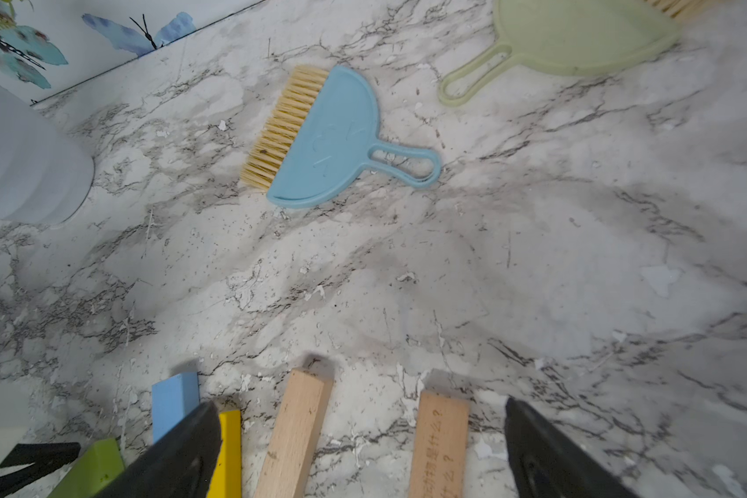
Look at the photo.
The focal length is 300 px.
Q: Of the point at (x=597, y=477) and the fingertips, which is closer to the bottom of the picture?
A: The point at (x=597, y=477).
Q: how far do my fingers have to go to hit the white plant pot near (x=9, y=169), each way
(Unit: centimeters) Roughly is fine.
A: Left: 31 cm; up: 3 cm; forward: 20 cm.
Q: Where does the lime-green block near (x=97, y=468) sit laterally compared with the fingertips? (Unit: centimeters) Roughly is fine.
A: Left: 18 cm.
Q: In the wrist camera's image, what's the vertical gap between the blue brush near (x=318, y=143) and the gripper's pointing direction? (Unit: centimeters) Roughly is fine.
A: Up: 5 cm.
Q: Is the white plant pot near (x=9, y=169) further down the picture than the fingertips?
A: No.
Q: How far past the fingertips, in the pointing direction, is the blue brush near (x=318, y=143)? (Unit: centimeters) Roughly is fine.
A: Approximately 19 cm.
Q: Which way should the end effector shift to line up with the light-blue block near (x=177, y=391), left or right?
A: Left.
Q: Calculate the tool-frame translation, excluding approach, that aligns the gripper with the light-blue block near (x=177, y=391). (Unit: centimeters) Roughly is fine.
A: Left: 12 cm; down: 8 cm.
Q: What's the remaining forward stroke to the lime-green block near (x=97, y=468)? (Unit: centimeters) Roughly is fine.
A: Approximately 6 cm.
